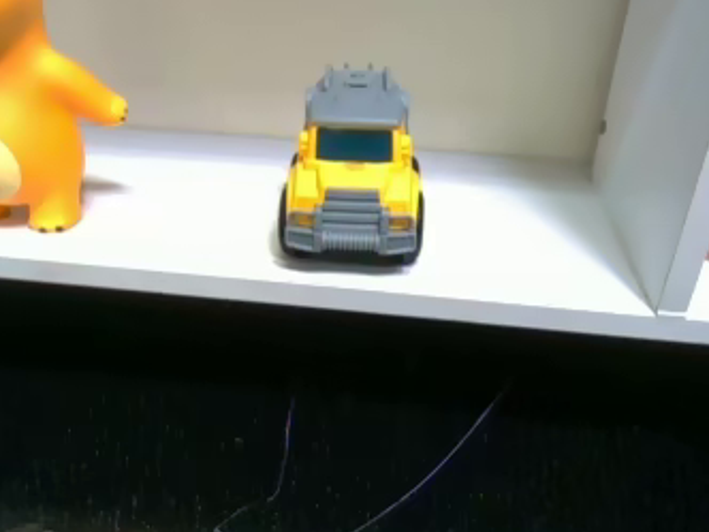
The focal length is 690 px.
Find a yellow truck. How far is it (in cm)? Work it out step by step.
Location: (351, 169)
Endpoints: (293, 160), (416, 167)
Size in pixels = √((416 - 293)² + (167 - 160)²) = 123 px
Physical size ≈ 5.3 cm
Distance from the camera = focal length · physical size / size in pixels = 690 · 5.3 / 123 = 29.7 cm
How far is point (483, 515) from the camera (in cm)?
31.7
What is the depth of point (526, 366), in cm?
41.8
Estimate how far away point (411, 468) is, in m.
0.342
